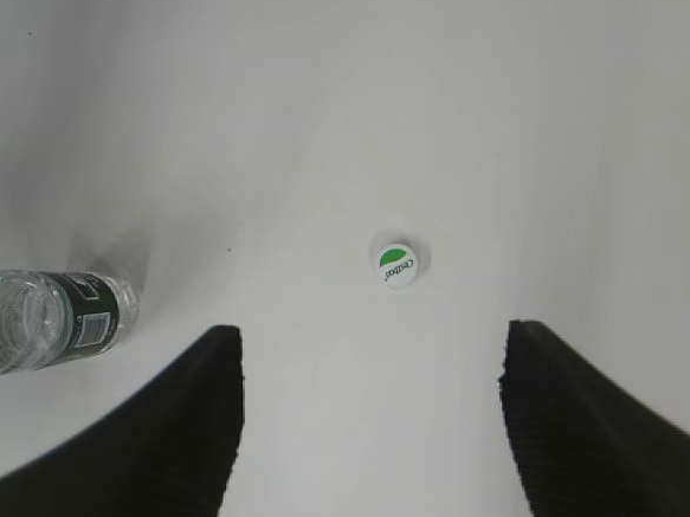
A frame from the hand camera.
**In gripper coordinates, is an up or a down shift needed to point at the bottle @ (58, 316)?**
down

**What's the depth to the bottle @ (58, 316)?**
about 0.336 m

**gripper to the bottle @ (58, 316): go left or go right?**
left

